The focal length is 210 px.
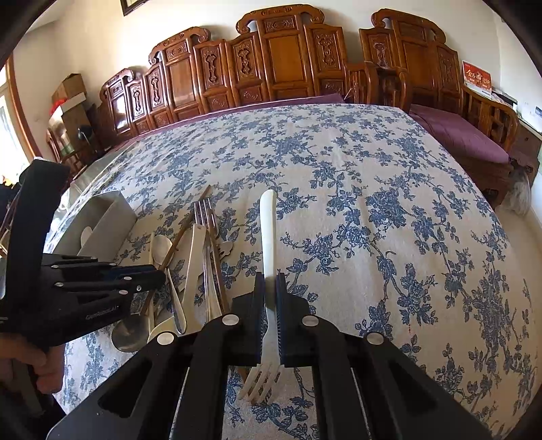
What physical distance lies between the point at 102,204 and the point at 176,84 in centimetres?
129.4

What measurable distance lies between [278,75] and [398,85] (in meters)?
0.726

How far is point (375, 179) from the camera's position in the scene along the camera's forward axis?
0.820 feet

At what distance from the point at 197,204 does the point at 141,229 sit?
3.82 inches

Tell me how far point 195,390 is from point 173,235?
227mm

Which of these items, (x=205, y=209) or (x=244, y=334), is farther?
(x=205, y=209)

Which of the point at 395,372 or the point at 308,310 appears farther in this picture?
the point at 308,310

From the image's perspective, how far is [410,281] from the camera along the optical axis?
150 mm

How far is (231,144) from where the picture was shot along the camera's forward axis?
1.326ft

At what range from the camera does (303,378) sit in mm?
119

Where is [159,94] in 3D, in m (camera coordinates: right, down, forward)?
(-0.814, -0.986, 1.147)

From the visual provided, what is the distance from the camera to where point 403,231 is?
0.187m

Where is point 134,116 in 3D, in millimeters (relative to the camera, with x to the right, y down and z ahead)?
(-1105, -921, 1264)

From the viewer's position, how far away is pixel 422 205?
205 millimetres

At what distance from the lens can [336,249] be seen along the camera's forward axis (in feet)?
0.625

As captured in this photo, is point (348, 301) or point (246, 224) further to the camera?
point (246, 224)

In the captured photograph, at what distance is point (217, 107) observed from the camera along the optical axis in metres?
1.158

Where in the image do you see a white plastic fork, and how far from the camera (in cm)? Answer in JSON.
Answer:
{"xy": [269, 230], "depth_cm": 13.9}
